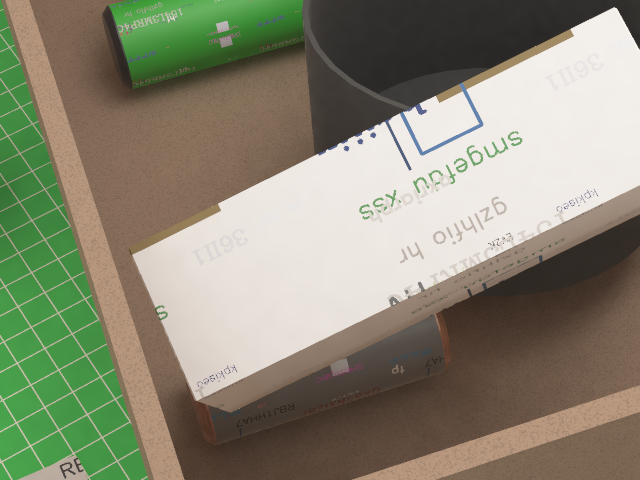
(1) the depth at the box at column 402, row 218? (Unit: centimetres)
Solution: 64.6 centimeters
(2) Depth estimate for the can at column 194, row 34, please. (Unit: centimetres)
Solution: 93.5 centimeters
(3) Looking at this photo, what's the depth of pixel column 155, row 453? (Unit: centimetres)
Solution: 56.3 centimeters
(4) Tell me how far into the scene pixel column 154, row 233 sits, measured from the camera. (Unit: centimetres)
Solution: 89.8 centimeters
